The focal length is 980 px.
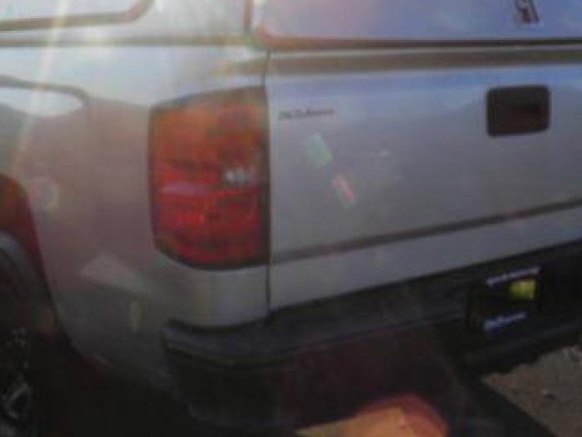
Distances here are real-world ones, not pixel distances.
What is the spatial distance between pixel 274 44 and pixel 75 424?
5.44 ft

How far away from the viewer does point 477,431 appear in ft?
13.0

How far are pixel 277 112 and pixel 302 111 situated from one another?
3.0 inches

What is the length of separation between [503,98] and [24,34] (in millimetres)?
1669

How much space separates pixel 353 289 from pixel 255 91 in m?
0.68

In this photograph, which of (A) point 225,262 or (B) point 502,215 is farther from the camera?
(B) point 502,215

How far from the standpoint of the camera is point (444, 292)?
118 inches

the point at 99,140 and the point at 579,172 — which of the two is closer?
the point at 99,140

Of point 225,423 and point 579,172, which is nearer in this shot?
point 225,423

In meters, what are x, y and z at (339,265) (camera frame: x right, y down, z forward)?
(0.14, 0.13, 2.82)

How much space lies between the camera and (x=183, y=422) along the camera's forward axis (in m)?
4.10

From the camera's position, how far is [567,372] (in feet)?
15.0

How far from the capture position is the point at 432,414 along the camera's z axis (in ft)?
13.4

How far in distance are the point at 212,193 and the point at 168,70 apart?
36cm

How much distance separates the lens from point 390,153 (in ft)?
9.19

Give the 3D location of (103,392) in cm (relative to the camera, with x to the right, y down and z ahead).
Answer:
(-69, 64, 366)

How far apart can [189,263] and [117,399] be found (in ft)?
5.77

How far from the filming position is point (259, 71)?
2.59 meters

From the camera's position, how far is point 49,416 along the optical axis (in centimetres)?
347

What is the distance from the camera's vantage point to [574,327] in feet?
10.9

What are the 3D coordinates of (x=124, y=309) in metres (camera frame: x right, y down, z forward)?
(-0.49, 0.27, 2.89)
